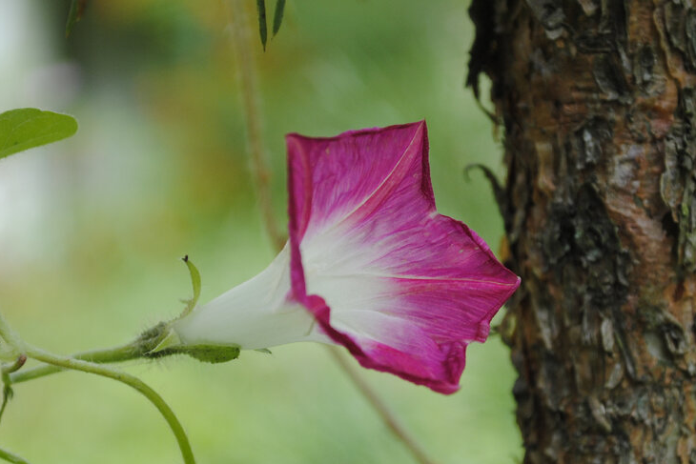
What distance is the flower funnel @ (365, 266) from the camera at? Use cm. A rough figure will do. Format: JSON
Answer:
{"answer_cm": 23}
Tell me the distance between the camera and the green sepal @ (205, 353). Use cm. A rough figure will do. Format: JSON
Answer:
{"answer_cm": 23}
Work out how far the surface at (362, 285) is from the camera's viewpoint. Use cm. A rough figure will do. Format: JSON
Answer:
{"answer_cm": 23}
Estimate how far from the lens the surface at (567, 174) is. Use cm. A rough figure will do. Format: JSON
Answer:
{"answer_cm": 29}
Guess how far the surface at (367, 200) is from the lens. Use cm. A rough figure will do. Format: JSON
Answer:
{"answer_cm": 23}
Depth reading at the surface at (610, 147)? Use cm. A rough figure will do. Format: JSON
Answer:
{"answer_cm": 28}
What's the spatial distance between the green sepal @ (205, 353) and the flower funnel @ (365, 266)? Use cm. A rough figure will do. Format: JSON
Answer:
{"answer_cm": 3}
